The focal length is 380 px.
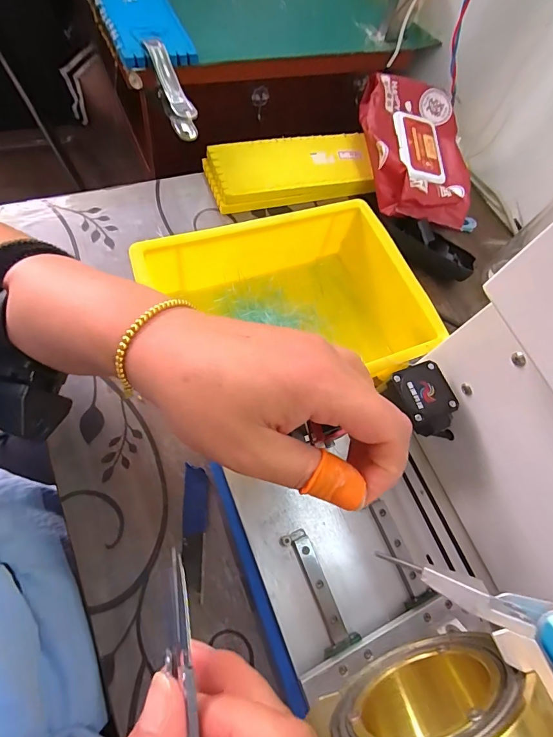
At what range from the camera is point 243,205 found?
458 mm

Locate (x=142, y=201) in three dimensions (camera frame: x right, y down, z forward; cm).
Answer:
(-15.5, -19.4, 44.5)

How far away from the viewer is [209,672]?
15.7 centimetres

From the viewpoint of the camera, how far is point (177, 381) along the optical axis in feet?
0.54

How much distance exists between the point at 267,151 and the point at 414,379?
35.1 centimetres

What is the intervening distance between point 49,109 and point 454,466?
1.03 meters

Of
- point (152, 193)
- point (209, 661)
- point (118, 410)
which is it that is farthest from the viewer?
point (152, 193)

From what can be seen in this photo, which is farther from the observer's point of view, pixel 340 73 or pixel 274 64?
pixel 340 73

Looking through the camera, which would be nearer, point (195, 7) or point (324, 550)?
point (324, 550)

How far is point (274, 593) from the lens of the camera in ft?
0.95

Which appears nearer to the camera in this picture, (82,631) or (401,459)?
(401,459)

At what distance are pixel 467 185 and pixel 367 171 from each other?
123 mm

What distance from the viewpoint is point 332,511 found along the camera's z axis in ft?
1.06

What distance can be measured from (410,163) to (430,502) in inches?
14.83

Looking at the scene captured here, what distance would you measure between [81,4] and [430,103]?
68.8 cm

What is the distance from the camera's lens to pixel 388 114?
47.2 centimetres

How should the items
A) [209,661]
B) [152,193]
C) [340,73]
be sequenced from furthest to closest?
[340,73] > [152,193] > [209,661]

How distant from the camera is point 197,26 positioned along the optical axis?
104.6cm

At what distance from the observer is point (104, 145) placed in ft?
2.91

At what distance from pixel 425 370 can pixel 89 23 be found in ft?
3.03

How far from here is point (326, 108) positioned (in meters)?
0.59

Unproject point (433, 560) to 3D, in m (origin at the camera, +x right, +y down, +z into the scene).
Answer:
(0.130, 0.159, 0.318)

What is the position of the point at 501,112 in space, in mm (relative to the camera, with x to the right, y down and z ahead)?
(301, -343, 514)
